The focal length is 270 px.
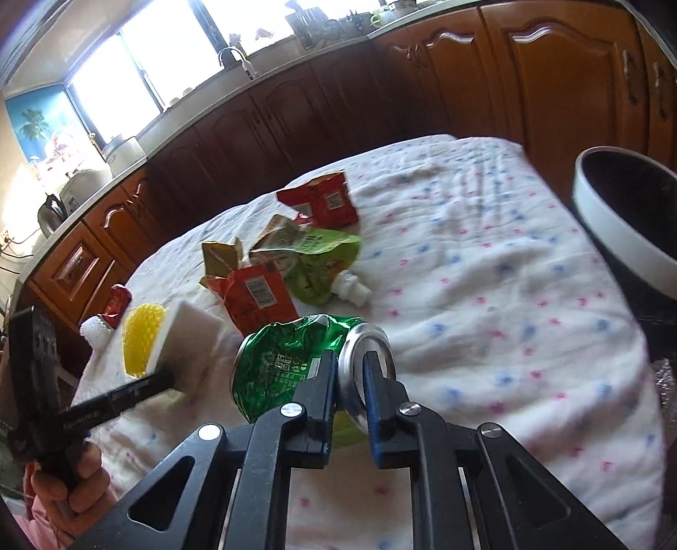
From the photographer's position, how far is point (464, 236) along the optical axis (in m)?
0.194

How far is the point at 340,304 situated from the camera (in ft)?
0.661

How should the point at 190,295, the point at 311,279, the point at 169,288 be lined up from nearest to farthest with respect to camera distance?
the point at 311,279, the point at 190,295, the point at 169,288

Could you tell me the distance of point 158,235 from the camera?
109.5 centimetres

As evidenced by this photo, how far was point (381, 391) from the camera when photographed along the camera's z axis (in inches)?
3.39

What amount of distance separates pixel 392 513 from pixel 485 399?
75 mm

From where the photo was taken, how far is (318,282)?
0.207 metres

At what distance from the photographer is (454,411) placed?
4.48 inches

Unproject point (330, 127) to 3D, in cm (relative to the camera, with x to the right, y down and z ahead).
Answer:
(-4.8, -80.0, 130.0)

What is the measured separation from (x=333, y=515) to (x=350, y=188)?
1.056 ft

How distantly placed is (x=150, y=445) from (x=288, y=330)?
0.204m

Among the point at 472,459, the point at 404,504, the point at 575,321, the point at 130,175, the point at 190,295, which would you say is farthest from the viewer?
the point at 130,175

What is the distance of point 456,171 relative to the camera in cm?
26.2

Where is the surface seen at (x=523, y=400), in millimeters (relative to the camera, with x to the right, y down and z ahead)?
(92, 62, 100)

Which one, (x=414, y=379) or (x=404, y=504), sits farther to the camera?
(x=414, y=379)

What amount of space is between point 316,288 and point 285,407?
0.136m

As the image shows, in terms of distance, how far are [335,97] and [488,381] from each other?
1.470 meters

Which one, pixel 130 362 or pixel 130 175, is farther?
pixel 130 175

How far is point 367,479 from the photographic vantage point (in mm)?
107

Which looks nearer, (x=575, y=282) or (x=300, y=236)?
(x=575, y=282)

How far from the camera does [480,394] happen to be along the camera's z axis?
11.4 cm

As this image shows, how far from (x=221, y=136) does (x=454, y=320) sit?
148.2cm

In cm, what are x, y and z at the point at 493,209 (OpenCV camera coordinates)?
(13.3, -5.8, 20.0)
